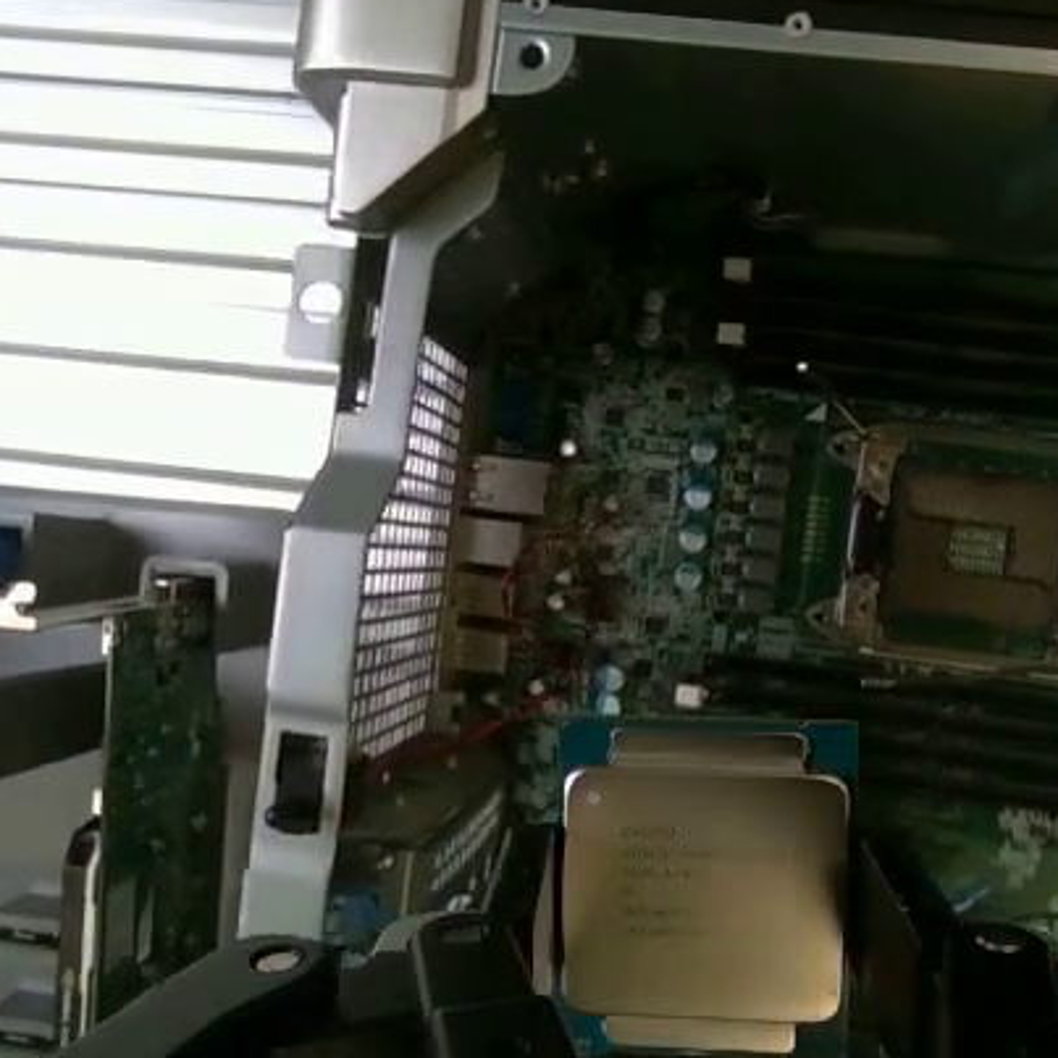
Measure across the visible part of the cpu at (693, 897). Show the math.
Real size: about 4.4 cm
Endpoints: (691, 1055), (696, 721)
Apparent size = sqrt((696 - 691)^2 + (1055 - 721)^2) = 334 px
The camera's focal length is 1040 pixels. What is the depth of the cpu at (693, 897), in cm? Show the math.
Distance from the camera = focal length * real size / apparent size = 1040 * 4.4 / 334 = 13.7 cm
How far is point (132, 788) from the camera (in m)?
0.31
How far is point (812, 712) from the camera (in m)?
0.34
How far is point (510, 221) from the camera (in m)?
0.25
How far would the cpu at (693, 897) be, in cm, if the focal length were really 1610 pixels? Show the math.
Distance from the camera = focal length * real size / apparent size = 1610 * 4.4 / 334 = 21.2 cm
